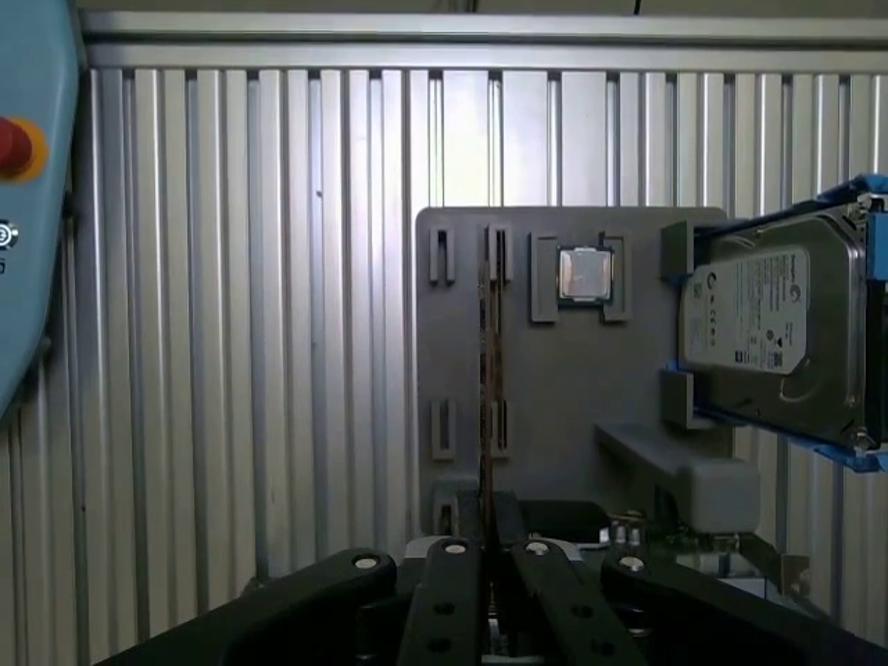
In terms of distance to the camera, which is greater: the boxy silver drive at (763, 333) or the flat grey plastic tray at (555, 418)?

The flat grey plastic tray is the more distant one.

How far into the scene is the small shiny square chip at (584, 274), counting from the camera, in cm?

The small shiny square chip at (584, 274) sits about 34.5 cm away.

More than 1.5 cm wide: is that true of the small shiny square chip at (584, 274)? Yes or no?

yes

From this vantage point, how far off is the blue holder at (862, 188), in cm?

I'd estimate 21.4 cm.

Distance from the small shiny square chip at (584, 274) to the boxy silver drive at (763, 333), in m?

Looks like 0.109 m.

